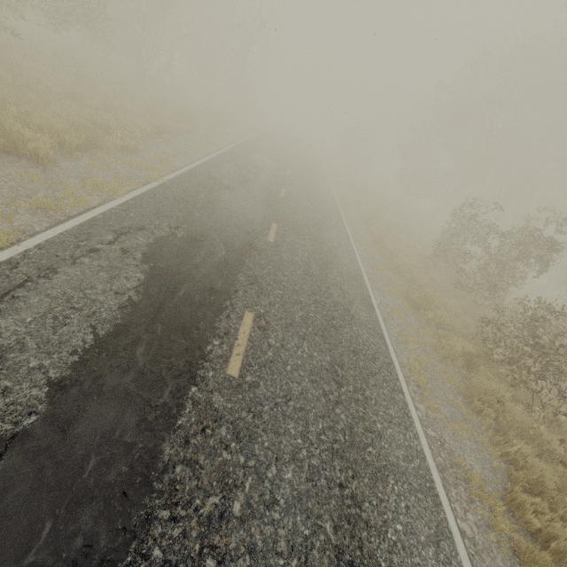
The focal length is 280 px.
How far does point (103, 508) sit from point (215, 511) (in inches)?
39.0

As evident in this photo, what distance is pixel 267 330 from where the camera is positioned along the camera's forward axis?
5.20 m

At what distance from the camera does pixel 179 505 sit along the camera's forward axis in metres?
2.68

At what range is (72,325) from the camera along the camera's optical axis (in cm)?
363

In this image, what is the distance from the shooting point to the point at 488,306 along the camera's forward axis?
1327 cm

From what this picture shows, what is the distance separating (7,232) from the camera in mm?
4387

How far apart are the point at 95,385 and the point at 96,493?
1.08 metres

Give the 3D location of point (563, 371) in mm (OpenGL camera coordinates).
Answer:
(6808, -2140, -6883)

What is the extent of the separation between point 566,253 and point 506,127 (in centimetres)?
1349

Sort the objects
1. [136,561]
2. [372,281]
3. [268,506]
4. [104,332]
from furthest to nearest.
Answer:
[372,281], [104,332], [268,506], [136,561]

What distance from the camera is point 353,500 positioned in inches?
138

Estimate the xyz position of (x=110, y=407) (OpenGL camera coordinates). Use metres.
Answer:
(-1.87, -1.34, -3.07)

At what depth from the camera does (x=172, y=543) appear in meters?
2.46

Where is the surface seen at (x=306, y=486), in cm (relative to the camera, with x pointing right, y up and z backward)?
(27, -240, -335)

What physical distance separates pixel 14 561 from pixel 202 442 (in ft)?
5.11

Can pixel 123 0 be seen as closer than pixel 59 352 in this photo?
No

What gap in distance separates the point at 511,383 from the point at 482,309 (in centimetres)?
712

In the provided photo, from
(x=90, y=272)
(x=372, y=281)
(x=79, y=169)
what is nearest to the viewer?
(x=90, y=272)

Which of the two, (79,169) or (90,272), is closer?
(90,272)

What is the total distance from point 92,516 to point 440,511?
438 cm

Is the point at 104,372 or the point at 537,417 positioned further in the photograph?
the point at 537,417

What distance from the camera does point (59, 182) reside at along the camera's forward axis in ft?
20.8

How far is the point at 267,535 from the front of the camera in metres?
2.81
